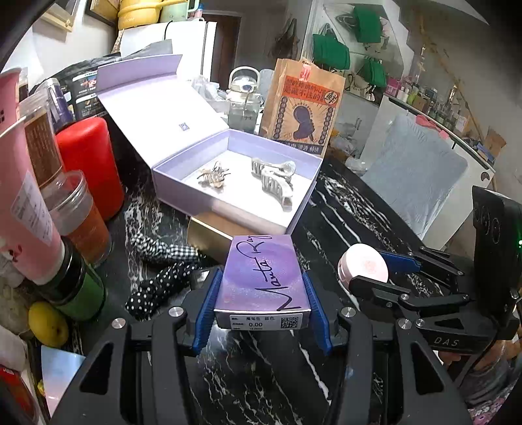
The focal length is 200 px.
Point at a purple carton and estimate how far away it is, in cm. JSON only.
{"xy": [261, 294], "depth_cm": 10.4}
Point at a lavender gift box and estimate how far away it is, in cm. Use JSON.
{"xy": [171, 126], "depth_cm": 31.5}
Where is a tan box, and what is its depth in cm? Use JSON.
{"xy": [211, 232], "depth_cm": 21.7}
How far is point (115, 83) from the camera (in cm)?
24.5
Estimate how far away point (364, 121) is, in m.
1.869
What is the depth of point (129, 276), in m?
0.206
